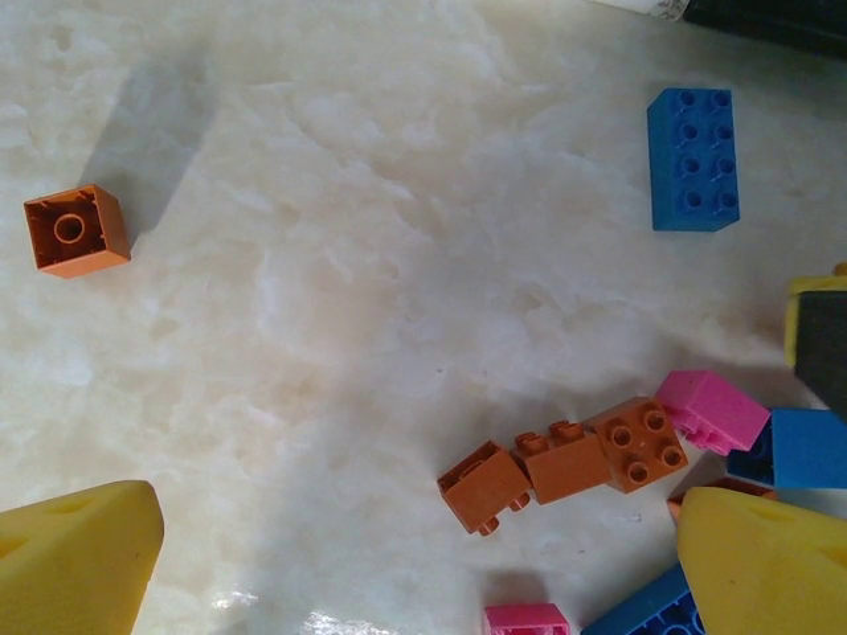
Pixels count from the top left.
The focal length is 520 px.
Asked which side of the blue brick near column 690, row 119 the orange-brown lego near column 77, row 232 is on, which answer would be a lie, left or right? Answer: right
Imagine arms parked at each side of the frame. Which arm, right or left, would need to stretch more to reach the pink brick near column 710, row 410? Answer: left
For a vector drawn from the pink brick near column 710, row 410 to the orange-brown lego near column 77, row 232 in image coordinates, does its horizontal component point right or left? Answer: left
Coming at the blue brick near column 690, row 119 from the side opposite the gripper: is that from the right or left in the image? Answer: right
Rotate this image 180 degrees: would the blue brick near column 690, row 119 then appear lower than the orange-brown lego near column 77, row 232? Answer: yes
